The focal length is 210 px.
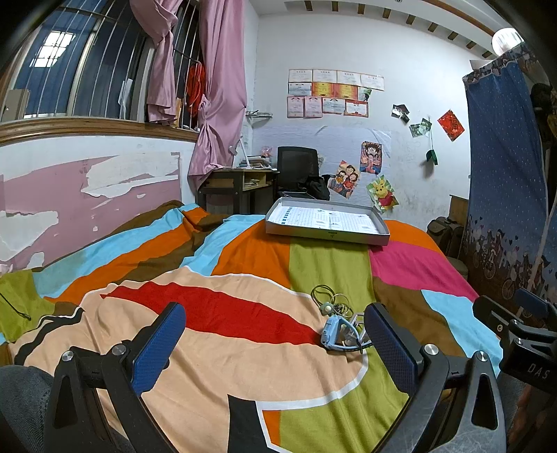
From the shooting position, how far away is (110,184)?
2.481 feet

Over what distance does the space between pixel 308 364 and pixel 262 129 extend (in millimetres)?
2569

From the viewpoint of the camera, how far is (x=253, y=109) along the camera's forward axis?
2.258 m

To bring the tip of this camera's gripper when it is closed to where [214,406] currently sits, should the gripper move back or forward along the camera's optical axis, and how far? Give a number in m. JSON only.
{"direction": "forward", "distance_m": 0.061}

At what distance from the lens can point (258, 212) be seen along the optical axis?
2644 millimetres

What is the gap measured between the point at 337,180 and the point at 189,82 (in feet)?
5.967

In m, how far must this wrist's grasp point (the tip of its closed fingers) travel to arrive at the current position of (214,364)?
0.196

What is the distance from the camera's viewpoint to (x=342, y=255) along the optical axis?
0.534 metres

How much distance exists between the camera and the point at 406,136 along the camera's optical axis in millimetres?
1909

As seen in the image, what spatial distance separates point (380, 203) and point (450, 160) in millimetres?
1145

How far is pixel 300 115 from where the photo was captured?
7.094 ft

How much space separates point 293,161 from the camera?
2.142 meters

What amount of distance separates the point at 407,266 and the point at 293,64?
2683mm

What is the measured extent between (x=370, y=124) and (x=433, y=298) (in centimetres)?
228.1

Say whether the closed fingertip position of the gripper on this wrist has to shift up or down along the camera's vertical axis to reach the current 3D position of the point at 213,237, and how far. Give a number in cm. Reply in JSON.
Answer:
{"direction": "up", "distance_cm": 5.5}

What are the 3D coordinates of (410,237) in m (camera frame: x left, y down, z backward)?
(-0.438, -0.019, -0.599)

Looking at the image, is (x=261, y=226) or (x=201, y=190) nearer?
(x=261, y=226)

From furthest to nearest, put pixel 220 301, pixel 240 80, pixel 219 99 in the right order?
pixel 240 80
pixel 219 99
pixel 220 301

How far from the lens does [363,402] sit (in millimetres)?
204

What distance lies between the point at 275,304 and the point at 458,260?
1385 millimetres

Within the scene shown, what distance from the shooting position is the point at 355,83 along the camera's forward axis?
1.863m

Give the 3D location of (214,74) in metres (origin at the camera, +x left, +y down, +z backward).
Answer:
(0.496, -1.377, -1.295)

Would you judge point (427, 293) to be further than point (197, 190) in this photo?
No

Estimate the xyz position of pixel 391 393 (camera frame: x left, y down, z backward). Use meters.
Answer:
(-0.161, 0.208, -0.210)

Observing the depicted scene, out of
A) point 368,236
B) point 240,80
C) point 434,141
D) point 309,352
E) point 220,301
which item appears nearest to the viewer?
point 309,352

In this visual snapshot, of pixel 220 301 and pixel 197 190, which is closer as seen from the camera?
pixel 220 301

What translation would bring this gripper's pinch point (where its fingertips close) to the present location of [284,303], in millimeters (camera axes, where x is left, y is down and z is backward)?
(-19, 83, -275)
